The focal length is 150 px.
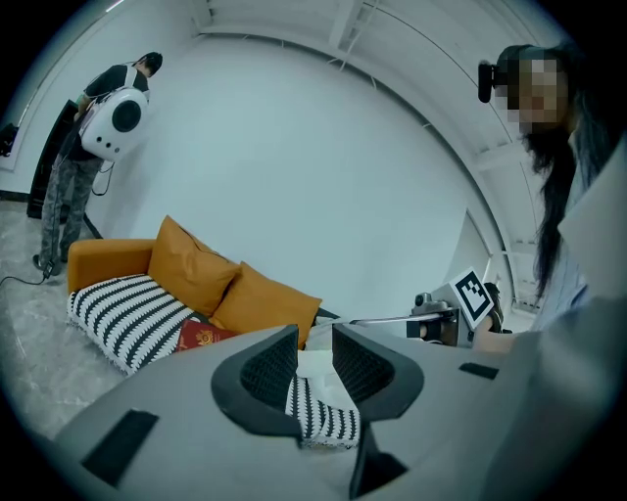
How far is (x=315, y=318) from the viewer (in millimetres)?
890

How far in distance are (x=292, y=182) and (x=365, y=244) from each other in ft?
2.027

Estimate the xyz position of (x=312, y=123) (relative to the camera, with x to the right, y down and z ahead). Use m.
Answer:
(0.001, -0.820, 0.766)

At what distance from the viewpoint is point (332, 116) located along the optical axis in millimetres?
756

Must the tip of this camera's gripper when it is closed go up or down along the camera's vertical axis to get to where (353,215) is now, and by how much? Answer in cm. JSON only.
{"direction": "up", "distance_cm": 29.1}

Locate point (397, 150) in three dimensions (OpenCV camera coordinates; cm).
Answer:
(59.5, -71.7, 82.9)

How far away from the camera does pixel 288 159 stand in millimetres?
833

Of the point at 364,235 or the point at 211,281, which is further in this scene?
the point at 364,235

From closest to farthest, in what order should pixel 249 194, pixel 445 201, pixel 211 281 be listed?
pixel 211 281 < pixel 249 194 < pixel 445 201

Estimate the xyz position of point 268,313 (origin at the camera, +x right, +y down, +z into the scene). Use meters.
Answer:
(-0.223, 0.317, 0.724)

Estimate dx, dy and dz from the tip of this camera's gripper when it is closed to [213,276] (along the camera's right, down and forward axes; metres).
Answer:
(-0.474, 0.059, 0.512)

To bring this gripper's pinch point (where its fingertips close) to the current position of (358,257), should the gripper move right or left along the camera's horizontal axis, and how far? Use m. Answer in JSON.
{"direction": "right", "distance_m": 0.300}

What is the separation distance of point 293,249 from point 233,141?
864mm

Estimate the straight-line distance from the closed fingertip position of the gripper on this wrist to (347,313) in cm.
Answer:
101.9

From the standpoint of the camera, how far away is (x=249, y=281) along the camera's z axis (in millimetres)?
745

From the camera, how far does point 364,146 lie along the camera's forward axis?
0.821 m

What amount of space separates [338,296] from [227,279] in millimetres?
692

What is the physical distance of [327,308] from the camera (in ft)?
3.247

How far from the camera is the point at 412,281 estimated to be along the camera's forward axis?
3.568ft

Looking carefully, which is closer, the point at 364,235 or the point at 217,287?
the point at 217,287

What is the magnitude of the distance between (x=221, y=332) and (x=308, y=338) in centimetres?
47.6

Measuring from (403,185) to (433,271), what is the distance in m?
0.818

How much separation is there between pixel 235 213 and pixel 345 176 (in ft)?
2.402

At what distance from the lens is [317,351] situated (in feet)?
1.983

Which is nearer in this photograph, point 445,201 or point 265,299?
point 265,299

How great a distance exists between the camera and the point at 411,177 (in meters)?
0.902

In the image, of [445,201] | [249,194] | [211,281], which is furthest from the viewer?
[445,201]
